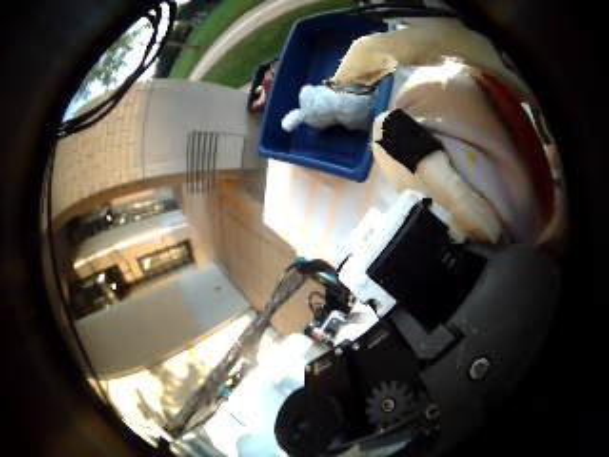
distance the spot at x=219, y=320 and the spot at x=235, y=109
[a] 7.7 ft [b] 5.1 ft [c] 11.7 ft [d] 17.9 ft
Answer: [c]
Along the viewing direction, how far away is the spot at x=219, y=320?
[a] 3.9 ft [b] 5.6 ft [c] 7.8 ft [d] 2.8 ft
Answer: [c]
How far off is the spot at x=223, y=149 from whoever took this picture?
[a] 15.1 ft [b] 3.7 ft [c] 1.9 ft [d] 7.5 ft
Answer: [b]
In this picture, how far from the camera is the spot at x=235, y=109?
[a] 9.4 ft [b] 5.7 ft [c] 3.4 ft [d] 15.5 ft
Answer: [c]
